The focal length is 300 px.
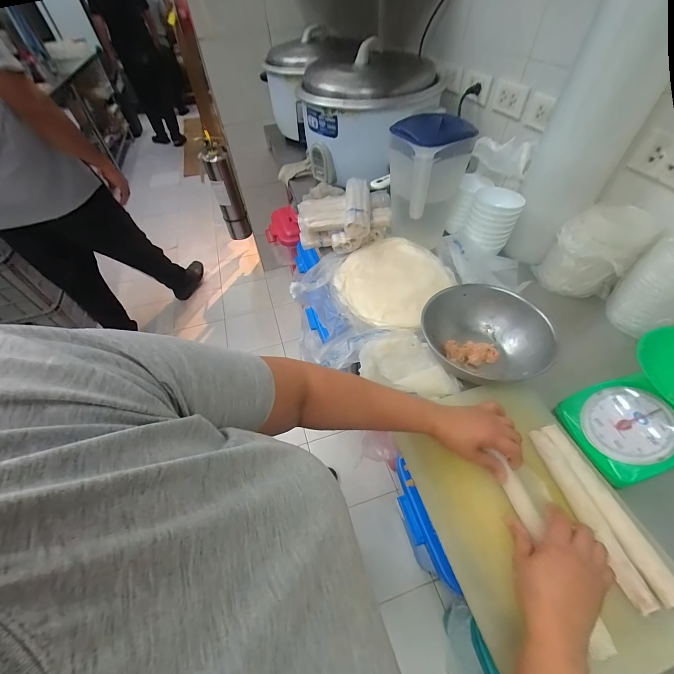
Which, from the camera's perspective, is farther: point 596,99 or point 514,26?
point 514,26

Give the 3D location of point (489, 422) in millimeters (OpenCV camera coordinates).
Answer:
(205, 115, 406)

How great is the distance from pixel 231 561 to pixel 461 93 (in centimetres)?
137.1

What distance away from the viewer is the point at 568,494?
1.346 feet

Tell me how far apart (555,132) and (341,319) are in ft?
1.885

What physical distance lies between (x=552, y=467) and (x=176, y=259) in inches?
112.20

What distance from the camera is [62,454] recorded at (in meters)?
0.134

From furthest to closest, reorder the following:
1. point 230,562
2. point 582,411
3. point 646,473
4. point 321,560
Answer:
point 582,411, point 646,473, point 321,560, point 230,562

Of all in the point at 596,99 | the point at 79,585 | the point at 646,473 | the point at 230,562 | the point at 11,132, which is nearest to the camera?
the point at 79,585

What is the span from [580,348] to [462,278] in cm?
32.8

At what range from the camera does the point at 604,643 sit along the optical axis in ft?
1.027

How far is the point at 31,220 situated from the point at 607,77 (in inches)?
73.04

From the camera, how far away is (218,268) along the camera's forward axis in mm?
2543

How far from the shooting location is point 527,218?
73.0 centimetres

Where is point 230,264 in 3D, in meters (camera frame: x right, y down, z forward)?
(-0.887, -0.603, 2.519)

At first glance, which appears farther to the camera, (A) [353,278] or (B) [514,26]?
(B) [514,26]

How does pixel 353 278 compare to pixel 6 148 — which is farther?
pixel 6 148

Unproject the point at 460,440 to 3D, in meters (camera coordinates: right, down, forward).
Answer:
(0.170, 0.142, 0.415)

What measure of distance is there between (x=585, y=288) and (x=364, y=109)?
0.722 metres

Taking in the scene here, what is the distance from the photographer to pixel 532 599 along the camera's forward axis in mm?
303

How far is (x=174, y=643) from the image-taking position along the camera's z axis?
5.01 inches

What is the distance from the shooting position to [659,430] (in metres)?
0.413

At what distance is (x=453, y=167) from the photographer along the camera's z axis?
631mm
